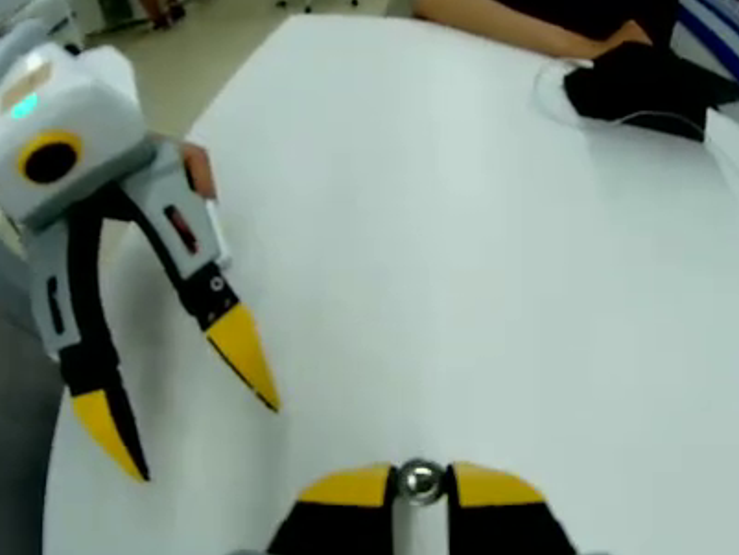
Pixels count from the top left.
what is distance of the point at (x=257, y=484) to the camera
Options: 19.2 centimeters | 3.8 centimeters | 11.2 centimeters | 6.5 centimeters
19.2 centimeters
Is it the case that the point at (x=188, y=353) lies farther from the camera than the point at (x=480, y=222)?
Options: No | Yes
No
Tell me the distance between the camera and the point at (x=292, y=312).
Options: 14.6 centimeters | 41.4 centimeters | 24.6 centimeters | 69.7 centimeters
24.6 centimeters
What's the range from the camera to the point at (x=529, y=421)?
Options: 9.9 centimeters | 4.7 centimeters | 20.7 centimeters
20.7 centimeters
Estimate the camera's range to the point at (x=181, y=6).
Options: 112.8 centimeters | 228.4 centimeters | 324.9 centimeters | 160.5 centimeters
228.4 centimeters
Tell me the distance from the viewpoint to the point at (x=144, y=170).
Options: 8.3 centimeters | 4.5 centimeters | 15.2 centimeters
15.2 centimeters
